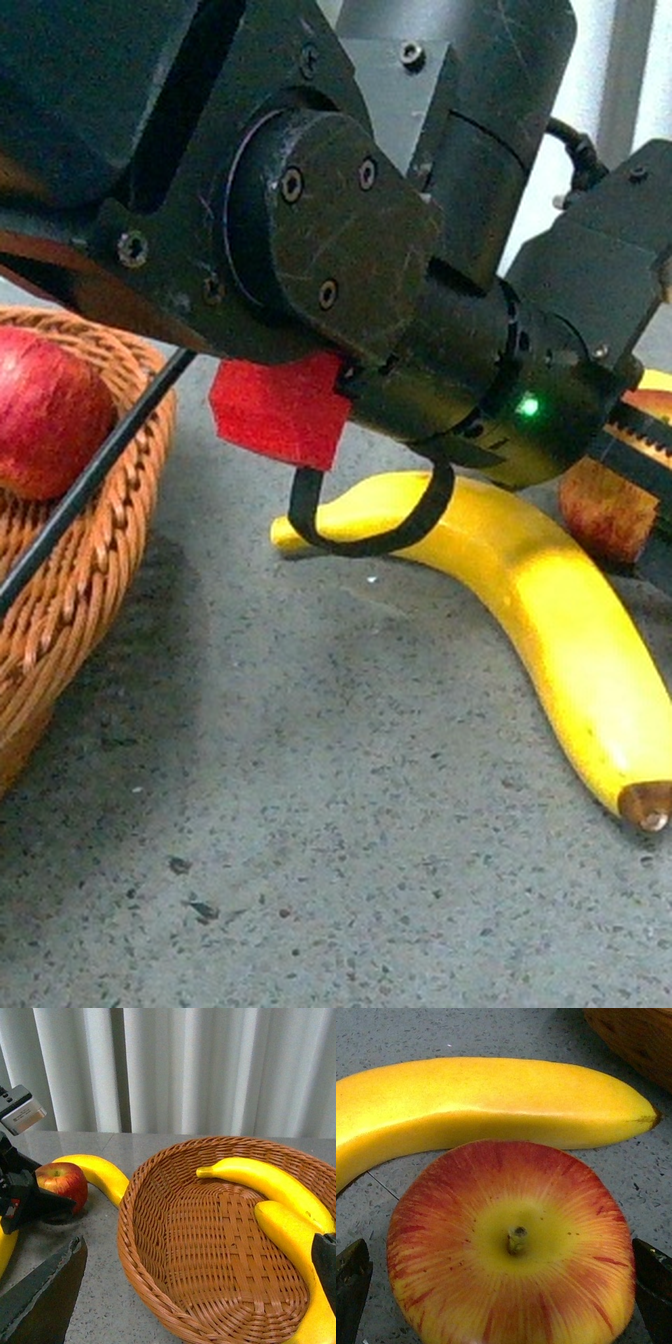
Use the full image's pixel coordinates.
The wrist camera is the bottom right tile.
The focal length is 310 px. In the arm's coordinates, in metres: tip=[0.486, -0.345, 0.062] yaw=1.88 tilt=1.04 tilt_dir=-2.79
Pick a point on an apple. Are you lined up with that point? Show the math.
Apple: at (512, 1252)
Where the gripper would land if lowered straight down: (492, 1244)
Offset right in the image ≈ 0.004 m
Offset up in the image ≈ -0.010 m
Image right, in the arm's axes = (cos(yaw), sin(yaw)) = (cos(1.88), sin(1.88)) = (-0.304, 0.953)
Image up, in the arm's axes = (-sin(yaw), cos(yaw)) = (-0.953, -0.304)
Move = offset right * image right + offset up * image up = 0.004 * (-0.304, 0.953) + (-0.010) * (-0.953, -0.304) = (0.008, 0.007) m
Goal = tip + move = (0.486, -0.345) + (0.008, 0.007) = (0.494, -0.338) m
Length of the move = sqrt(0.008^2 + 0.007^2) = 0.011 m
Lined up (within 0.02 m)? 0.011 < 0.02, so yes
